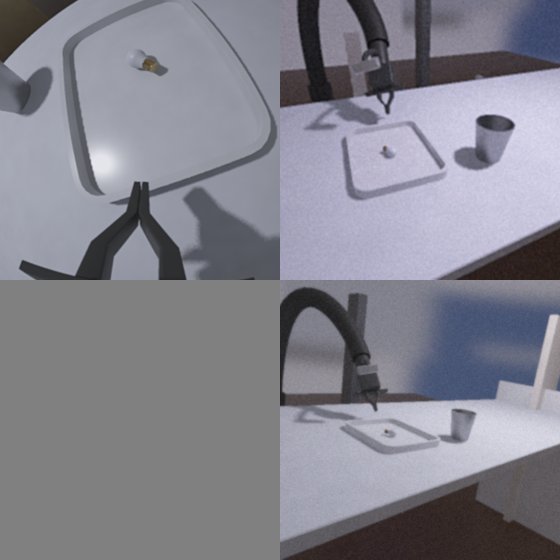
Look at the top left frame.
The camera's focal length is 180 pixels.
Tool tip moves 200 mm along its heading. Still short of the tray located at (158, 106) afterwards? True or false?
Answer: false
